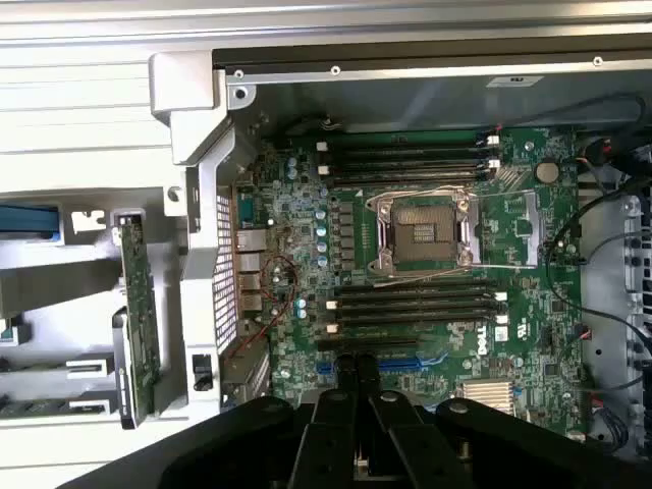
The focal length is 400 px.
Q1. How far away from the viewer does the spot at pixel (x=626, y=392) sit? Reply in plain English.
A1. The spot at pixel (x=626, y=392) sits about 36.1 centimetres away.

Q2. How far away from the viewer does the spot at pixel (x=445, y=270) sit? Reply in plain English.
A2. The spot at pixel (x=445, y=270) sits about 35.5 centimetres away.

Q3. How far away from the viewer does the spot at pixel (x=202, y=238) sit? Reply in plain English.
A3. The spot at pixel (x=202, y=238) sits about 22.2 centimetres away.

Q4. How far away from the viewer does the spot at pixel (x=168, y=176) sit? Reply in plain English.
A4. The spot at pixel (x=168, y=176) sits about 37.0 centimetres away.

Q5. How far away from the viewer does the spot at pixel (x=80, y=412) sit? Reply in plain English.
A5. The spot at pixel (x=80, y=412) sits about 35.1 centimetres away.

